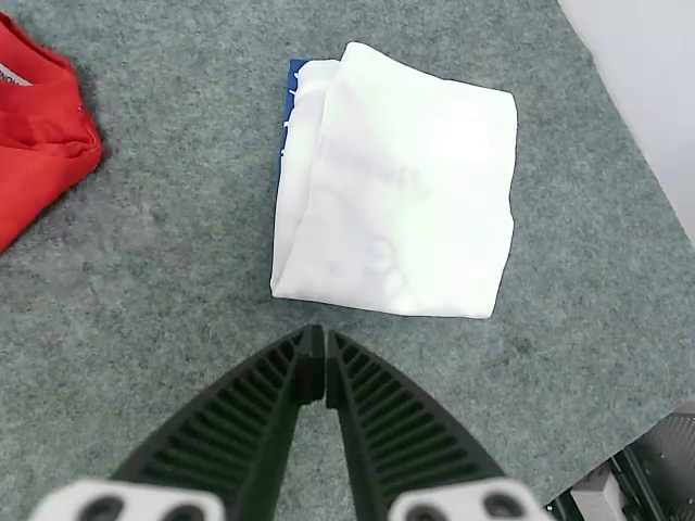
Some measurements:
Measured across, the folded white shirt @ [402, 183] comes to 15.0 cm.
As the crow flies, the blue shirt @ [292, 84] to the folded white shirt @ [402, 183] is 11.3 cm.
